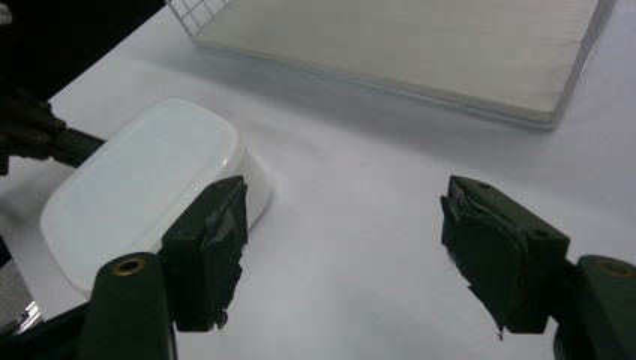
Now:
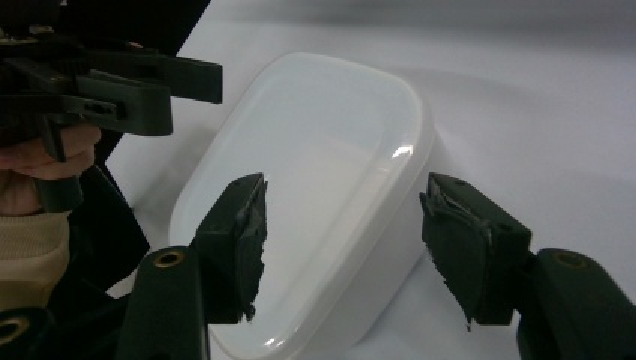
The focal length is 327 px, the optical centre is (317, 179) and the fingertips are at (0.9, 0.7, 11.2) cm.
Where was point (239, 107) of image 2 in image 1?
[124, 129]
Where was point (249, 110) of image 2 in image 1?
[130, 129]
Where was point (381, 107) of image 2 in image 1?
[216, 137]
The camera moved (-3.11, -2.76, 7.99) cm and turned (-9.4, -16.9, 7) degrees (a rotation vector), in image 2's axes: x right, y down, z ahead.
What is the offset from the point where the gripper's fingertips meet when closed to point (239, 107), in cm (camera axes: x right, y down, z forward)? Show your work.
Match in image 1: (124, 129)
Lens distortion: small, but the parallax is too slight for a reliable depth
Depth by eye ≈ 17.9 cm
Right of the camera = (x − centre x) × depth / focal length = (239 − 317) × 17.9 / 327 = -4.3 cm
Down from the camera = (y − centre y) × depth / focal length = (107 − 179) × 17.9 / 327 = -3.9 cm
From the fingertips = (right, down, depth) − fingertips = (-4.3, -3.9, 17.9) − (0.9, 0.7, 11.2) = (-5.2, -4.6, 6.7) cm
Between the fingers? no
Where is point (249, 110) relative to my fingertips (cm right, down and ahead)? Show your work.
Match in image 1: (130, 129)
Lens distortion: small, but the parallax is too slight for a reliable depth
Depth by eye ≈ 17.2 cm
Right of the camera = (x − centre x) × depth / focal length = (249 − 317) × 17.2 / 327 = -3.6 cm
Down from the camera = (y − centre y) × depth / focal length = (110 − 179) × 17.2 / 327 = -3.6 cm
From the fingertips = (right, down, depth) − fingertips = (-3.6, -3.6, 17.2) − (0.9, 0.7, 11.2) = (-4.5, -4.3, 6.0) cm
Between the fingers? no
